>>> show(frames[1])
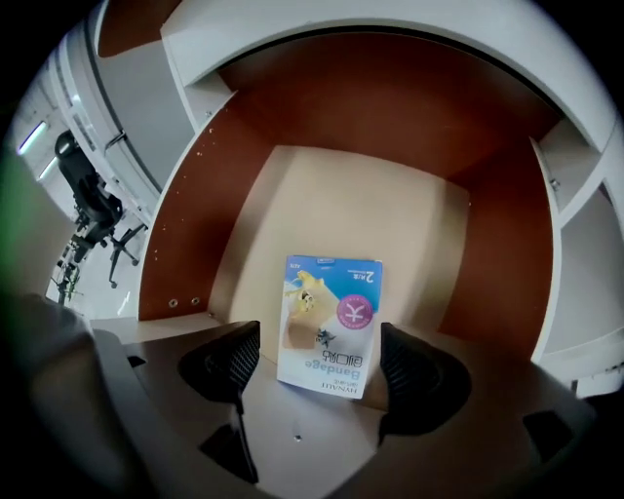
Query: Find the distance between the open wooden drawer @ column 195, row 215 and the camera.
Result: That's 5.5 inches.
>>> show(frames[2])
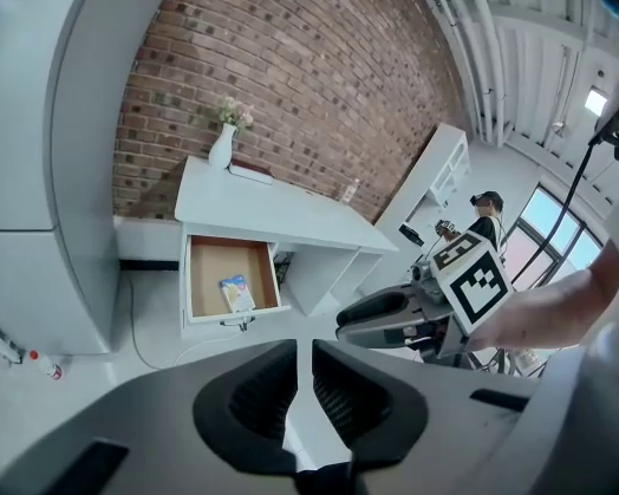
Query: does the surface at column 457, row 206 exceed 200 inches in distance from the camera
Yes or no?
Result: No.
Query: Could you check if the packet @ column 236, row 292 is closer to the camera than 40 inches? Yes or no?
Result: Yes.
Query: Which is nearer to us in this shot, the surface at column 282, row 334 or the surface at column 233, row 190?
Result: The surface at column 233, row 190, it seems.
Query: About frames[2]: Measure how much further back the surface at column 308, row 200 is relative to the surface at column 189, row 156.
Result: Roughly 13.6 inches.
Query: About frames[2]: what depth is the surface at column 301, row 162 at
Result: 46.6 inches or so.
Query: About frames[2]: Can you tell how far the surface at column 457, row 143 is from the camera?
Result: Close to 53.6 inches.
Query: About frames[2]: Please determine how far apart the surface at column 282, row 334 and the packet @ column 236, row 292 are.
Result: Close to 26.9 inches.
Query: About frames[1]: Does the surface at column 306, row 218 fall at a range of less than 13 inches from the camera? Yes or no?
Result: Yes.
